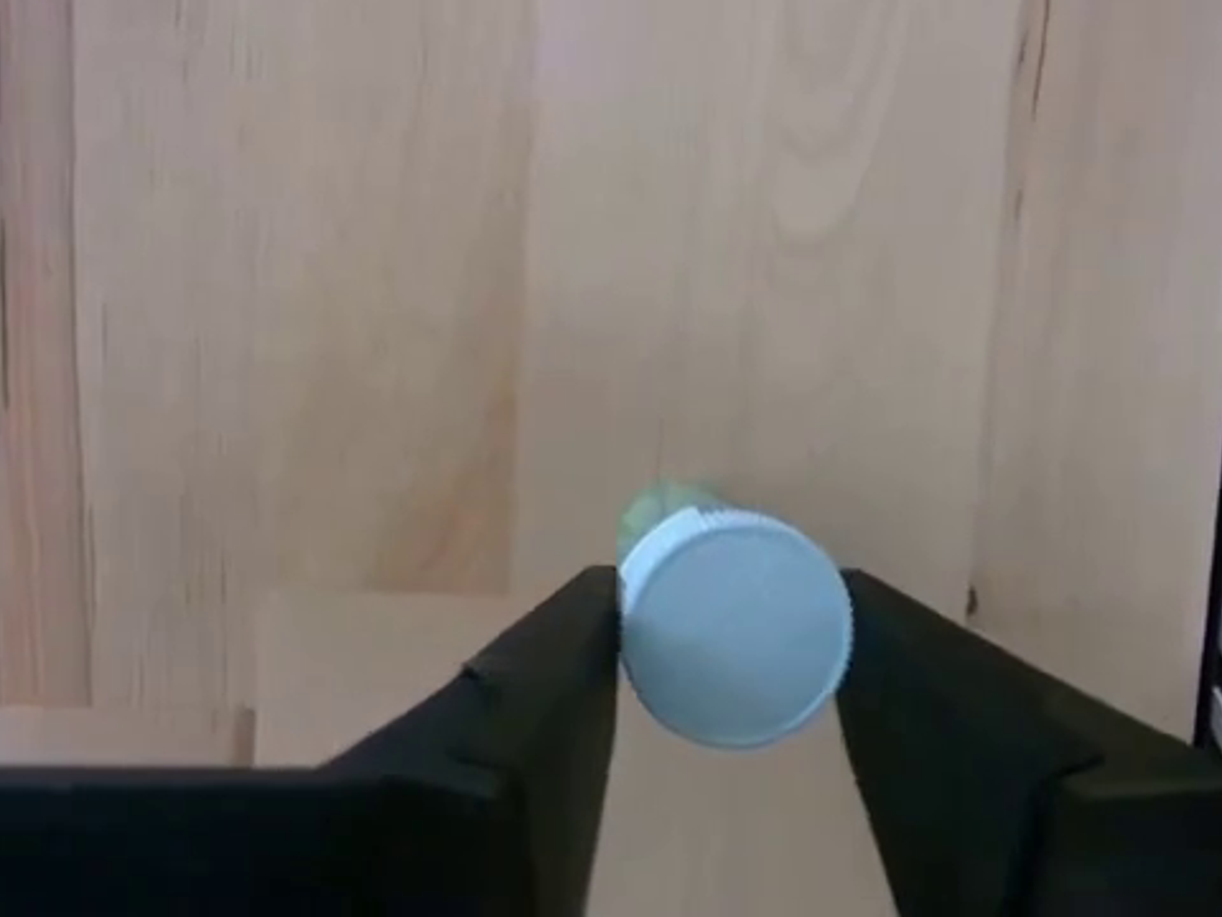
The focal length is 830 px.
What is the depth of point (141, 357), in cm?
14.7
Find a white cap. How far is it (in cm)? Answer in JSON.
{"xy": [734, 630], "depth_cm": 9.0}
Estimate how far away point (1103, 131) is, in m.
0.164
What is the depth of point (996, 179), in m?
0.162
